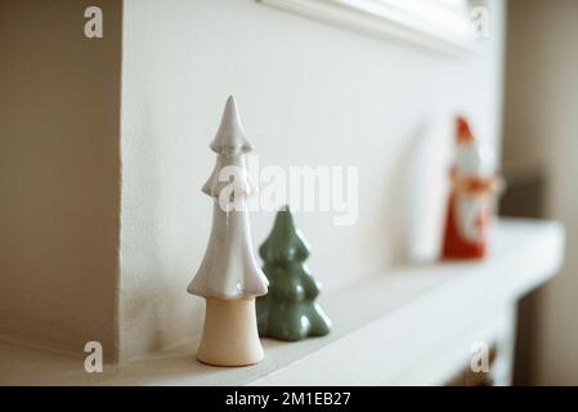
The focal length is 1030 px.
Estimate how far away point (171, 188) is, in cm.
73.6
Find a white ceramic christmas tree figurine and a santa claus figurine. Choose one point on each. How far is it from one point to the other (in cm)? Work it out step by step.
White ceramic christmas tree figurine: at (231, 256), depth ≈ 69.9 cm
Santa claus figurine: at (470, 197), depth ≈ 107.5 cm
Difference across the image ≈ 23.3 cm
Depth difference = 107.5 - 69.9 = 37.6 cm
Straight-line distance = √(difference across the image² + depth difference²) = √(23.3² + 37.6²) = 44.2 cm
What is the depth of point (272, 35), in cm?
82.0
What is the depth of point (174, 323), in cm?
75.0
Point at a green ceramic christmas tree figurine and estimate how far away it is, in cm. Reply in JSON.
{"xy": [289, 286], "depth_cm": 76.6}
